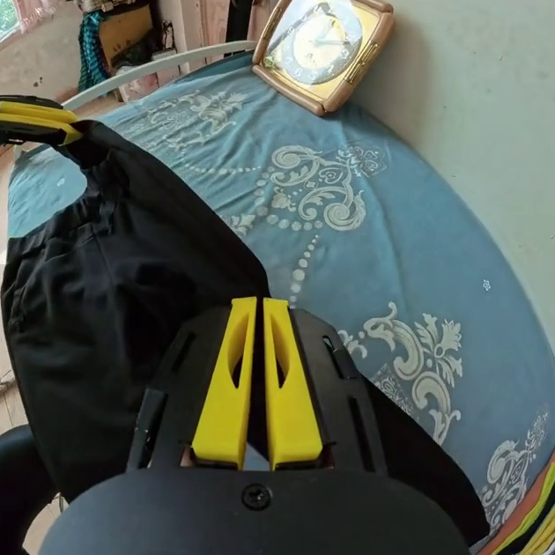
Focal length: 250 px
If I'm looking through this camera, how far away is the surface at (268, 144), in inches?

24 in

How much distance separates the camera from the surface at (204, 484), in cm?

4 cm

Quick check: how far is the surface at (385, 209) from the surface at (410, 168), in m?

0.21 m

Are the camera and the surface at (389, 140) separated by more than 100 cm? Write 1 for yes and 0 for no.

0

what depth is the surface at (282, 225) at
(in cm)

51 cm

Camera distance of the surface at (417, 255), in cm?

51 cm

